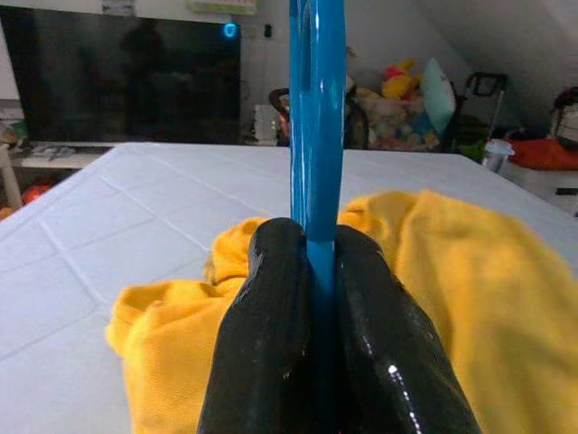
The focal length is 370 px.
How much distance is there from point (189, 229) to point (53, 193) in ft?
0.784

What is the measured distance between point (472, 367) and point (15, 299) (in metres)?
0.343

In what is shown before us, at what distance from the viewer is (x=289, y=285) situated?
0.228 feet

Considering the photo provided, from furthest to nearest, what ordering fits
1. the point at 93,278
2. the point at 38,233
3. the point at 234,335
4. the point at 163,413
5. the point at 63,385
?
the point at 38,233 > the point at 93,278 > the point at 63,385 > the point at 163,413 > the point at 234,335

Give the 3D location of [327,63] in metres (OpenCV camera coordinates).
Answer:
(0.008, -0.031, 0.074)

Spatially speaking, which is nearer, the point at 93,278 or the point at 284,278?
the point at 284,278

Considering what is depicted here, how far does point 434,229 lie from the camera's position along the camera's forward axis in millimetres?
215

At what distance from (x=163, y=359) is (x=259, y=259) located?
0.141 metres

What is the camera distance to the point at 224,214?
1.591 ft

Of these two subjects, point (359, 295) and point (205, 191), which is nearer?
point (359, 295)

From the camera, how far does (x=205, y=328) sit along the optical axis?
0.199 m

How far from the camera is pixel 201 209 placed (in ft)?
1.629

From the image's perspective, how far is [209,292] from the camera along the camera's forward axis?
24.0 centimetres

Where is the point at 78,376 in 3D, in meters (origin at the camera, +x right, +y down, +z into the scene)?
(-0.139, 0.105, 0.239)

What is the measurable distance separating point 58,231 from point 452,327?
41.9 centimetres

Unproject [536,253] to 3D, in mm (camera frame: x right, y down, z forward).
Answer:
(135, 21, 199)

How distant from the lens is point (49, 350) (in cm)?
25.7

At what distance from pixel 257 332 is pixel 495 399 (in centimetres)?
15.6

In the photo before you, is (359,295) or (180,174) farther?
(180,174)

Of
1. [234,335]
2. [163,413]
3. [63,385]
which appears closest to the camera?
[234,335]

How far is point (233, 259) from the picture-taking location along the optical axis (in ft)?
0.880

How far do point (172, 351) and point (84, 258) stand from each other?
23.3 cm

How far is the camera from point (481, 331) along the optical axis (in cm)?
17.9
